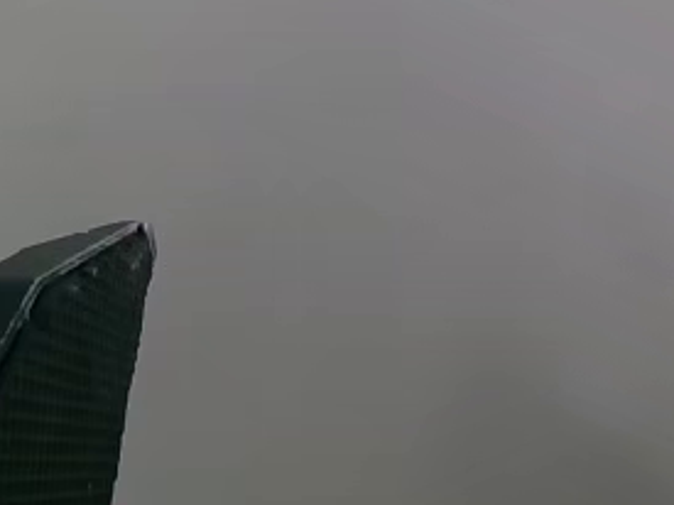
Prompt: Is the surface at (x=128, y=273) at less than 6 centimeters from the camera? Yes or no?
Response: no

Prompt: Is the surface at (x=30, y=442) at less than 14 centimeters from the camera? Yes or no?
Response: yes

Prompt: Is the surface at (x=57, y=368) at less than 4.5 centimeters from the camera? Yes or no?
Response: no

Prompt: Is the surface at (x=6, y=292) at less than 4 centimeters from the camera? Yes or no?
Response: no

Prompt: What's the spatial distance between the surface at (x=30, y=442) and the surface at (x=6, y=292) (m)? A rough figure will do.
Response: Just about 0.01 meters.

